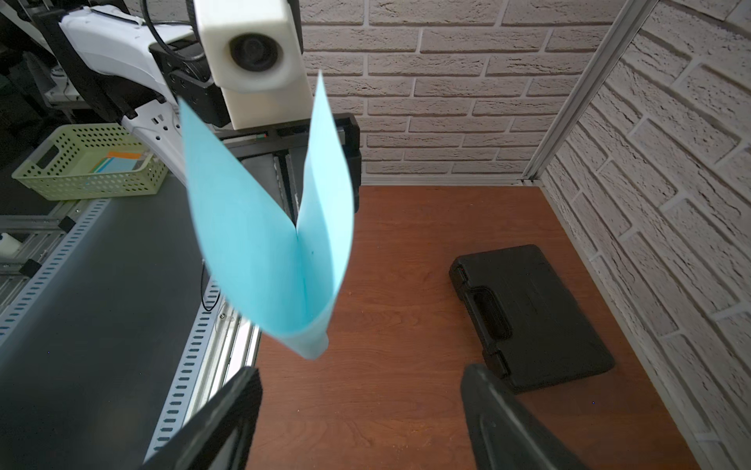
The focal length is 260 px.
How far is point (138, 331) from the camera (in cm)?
50.9
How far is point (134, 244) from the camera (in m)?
0.62
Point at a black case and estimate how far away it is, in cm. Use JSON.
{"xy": [543, 346], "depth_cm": 43.2}
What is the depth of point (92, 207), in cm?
68.8
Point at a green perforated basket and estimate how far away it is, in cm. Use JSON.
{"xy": [74, 139], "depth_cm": 77.3}
